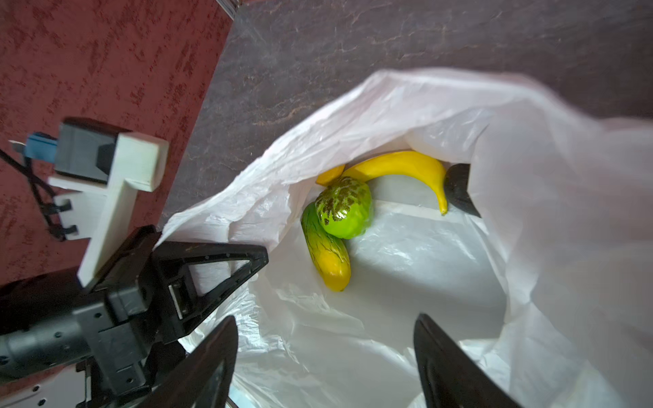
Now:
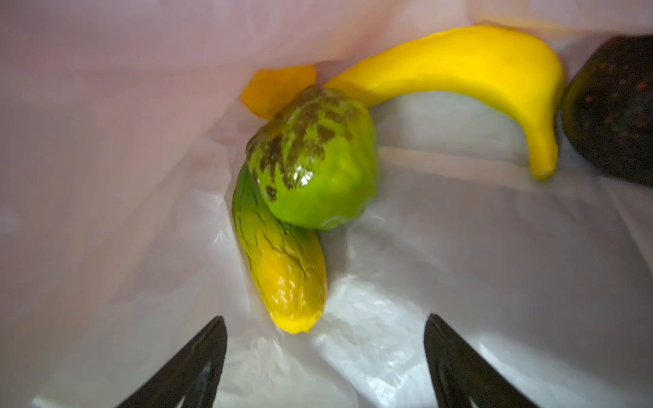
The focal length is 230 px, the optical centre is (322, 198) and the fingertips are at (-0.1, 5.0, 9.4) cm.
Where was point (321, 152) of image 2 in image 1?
[348, 208]
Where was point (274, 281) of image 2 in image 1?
[327, 264]
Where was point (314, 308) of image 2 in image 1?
[345, 278]
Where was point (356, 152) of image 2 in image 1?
[361, 209]
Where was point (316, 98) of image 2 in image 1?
[347, 185]
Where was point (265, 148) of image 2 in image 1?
[325, 203]
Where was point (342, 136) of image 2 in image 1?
[357, 202]
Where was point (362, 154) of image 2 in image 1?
[364, 209]
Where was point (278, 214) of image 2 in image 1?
[328, 231]
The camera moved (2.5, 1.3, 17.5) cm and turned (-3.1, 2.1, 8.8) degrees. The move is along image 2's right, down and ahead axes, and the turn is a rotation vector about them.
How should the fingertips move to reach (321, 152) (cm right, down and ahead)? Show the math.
In image 1: (348, 208)
Lens distortion: small, but non-square pixels can throw off triangulation
Depth ~ 10.9 cm
Right of the camera ~ -0.1 cm
Down from the camera ~ -2.0 cm
From the fingertips = (right, down, depth) - fingertips = (-0.1, -2.0, 10.9) - (-0.1, 5.0, 9.4) = (0.0, -7.0, 1.5) cm
Would the fingertips close on that exact spot? no
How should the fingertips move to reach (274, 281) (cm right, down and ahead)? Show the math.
In image 1: (327, 264)
Lens distortion: small, but non-square pixels can throw off triangulation
Depth ~ 13.8 cm
Right of the camera ~ -2.9 cm
Down from the camera ~ 4.7 cm
From the fingertips = (right, down, depth) - fingertips = (-2.9, 4.7, 13.8) - (-0.1, 5.0, 9.4) = (-2.8, -0.3, 4.4) cm
Would the fingertips close on that exact spot? no
